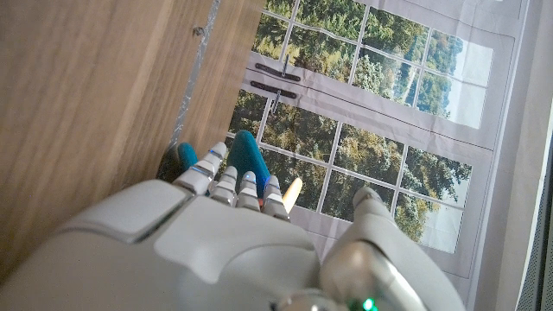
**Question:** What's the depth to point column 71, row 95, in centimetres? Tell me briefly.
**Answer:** Close to 10.2 cm.

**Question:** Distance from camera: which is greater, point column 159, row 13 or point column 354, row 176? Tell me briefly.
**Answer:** It would be point column 354, row 176.

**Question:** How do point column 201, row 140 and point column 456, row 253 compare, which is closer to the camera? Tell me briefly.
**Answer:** Point column 201, row 140 is nearer.

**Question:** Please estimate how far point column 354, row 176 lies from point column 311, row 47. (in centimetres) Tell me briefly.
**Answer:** Roughly 34.7 cm in a straight line.

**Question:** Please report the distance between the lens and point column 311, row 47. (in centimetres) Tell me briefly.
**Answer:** Roughly 52.7 cm from the viewpoint.

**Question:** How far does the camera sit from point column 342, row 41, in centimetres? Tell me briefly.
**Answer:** Estimated at 53.7 cm.

